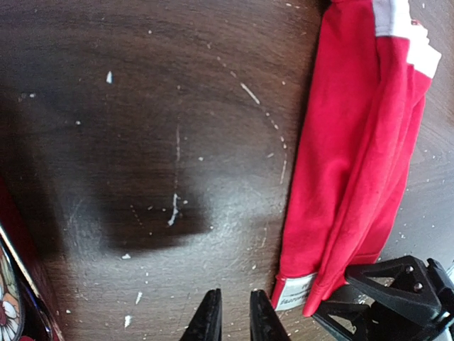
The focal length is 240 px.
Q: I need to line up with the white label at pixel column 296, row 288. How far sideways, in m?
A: 0.039 m to the right.
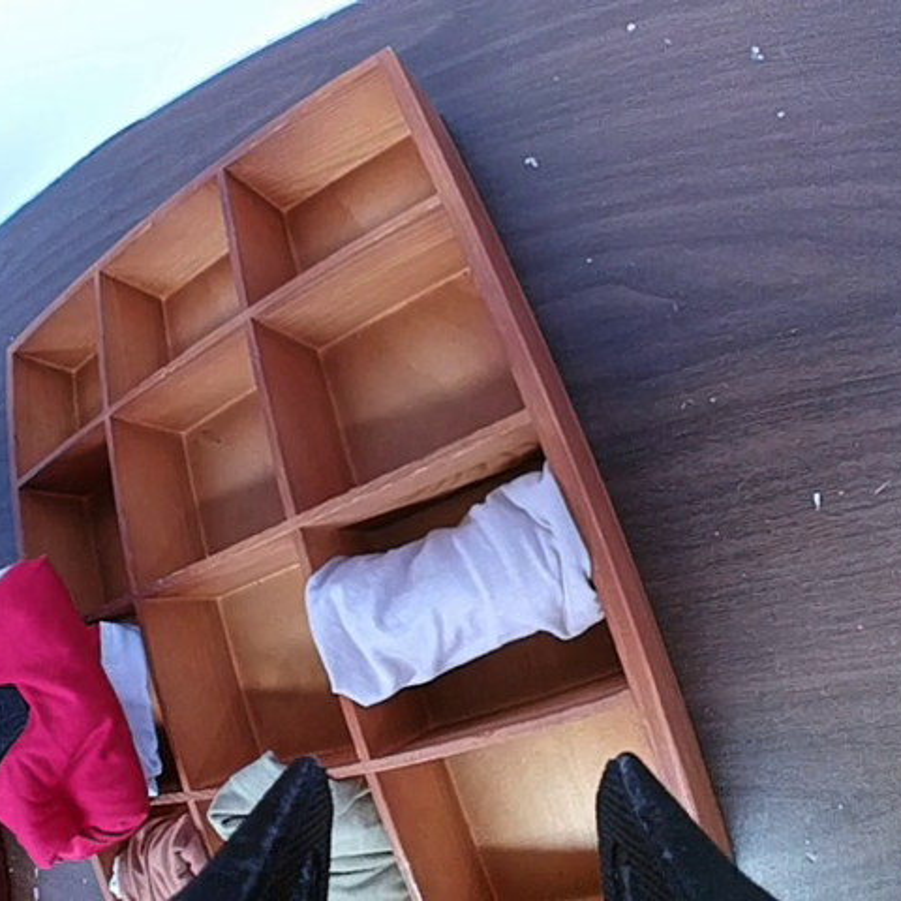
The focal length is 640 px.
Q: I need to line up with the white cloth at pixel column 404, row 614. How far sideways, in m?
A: 0.016 m to the left.
